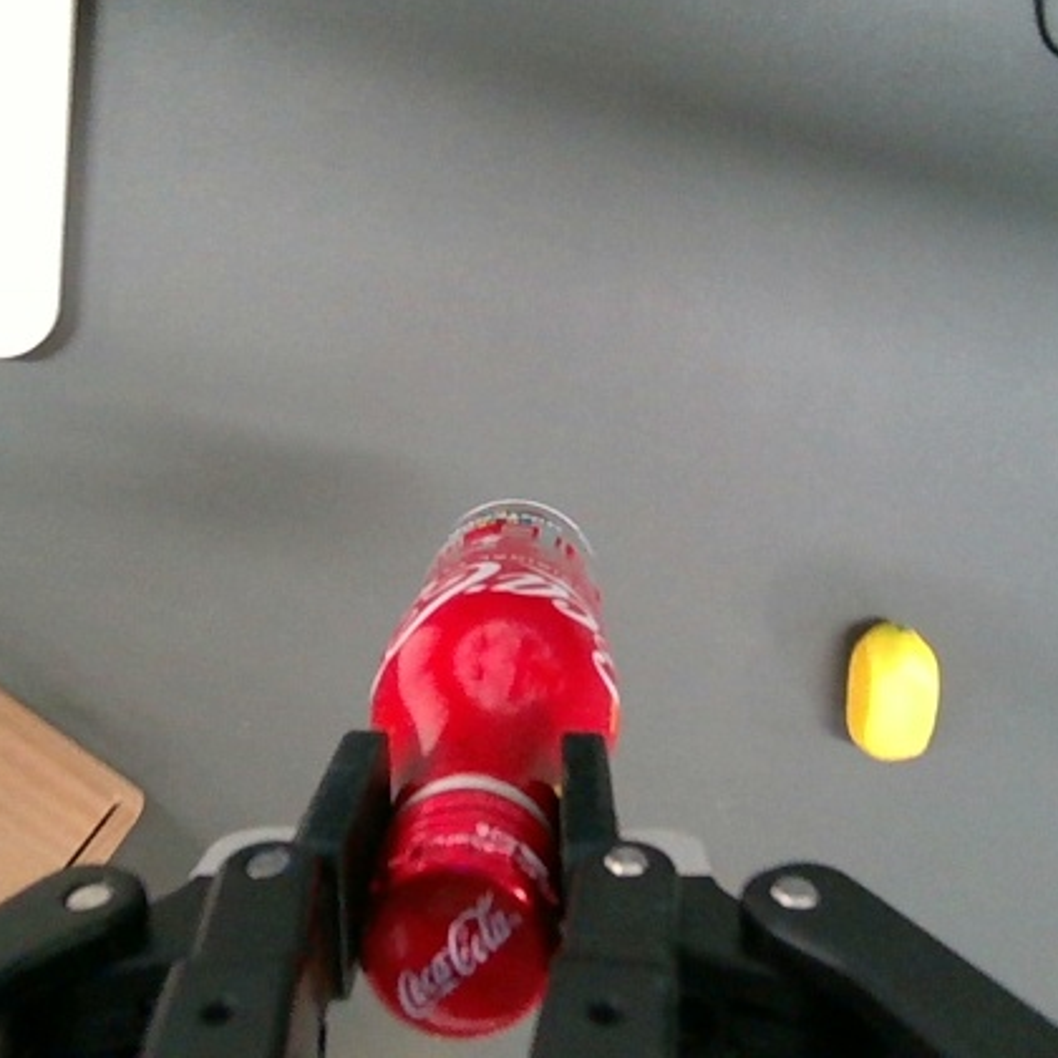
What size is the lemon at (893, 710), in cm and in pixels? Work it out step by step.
Physical span ≈ 8.2 cm
Edges: (893, 620), (893, 762)
Apparent span = 762 - 620 = 142 px
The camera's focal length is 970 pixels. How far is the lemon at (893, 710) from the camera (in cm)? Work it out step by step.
Depth = focal length * physical span / apparent span = 970 * 8.2 / 142 = 56.0 cm
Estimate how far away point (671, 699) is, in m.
0.601
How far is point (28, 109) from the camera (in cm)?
53.1
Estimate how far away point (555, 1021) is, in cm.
7.6
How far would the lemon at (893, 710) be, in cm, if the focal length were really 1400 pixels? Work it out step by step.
Depth = focal length * physical span / apparent span = 1400 * 8.2 / 142 = 80.8 cm
